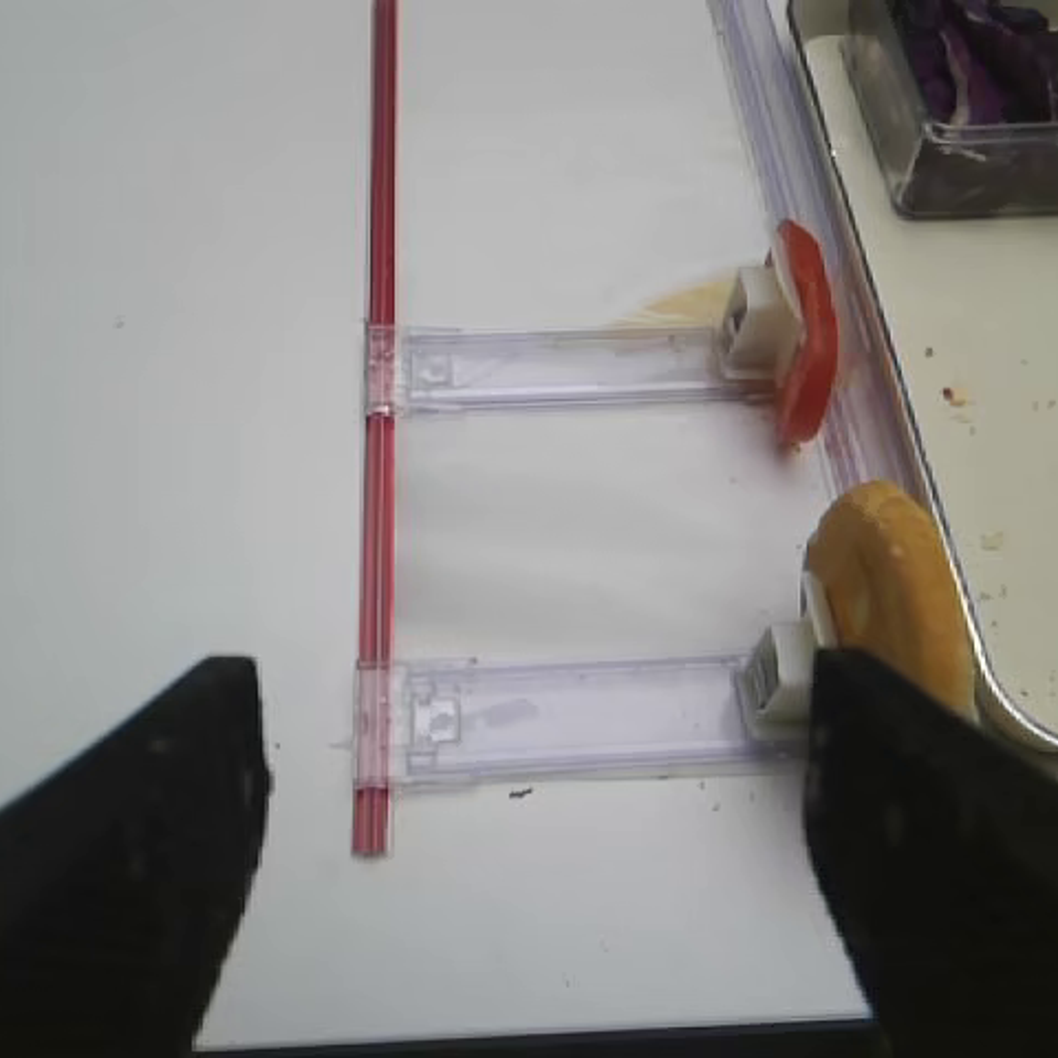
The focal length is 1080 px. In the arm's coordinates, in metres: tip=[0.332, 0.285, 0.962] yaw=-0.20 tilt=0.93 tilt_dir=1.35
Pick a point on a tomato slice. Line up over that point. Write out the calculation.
Tomato slice: pixel (803, 391)
Spot straight below the gripper: (507, 982)
Gap right in the picture ≈ 0.095 m
Gap up in the picture ≈ 0.170 m
Picture right, in the arm's axes = (cos(yaw), sin(yaw)) = (cos(-0.20), sin(-0.20)) = (0.980, -0.199)
Picture up, in the arm's axes = (-sin(yaw), cos(yaw)) = (0.199, 0.980)
Move = gap right × picture right + gap up × picture up = 0.095 × (0.980, -0.199) + 0.170 × (0.199, 0.980) = (0.127, 0.148) m
Target = tip + move = (0.332, 0.285) + (0.127, 0.148) = (0.459, 0.433) m
Distance to move = √(0.127² + 0.148²) = 0.195 m
Lined up already (within 0.02 m)? 0.195 ≥ 0.02, so no
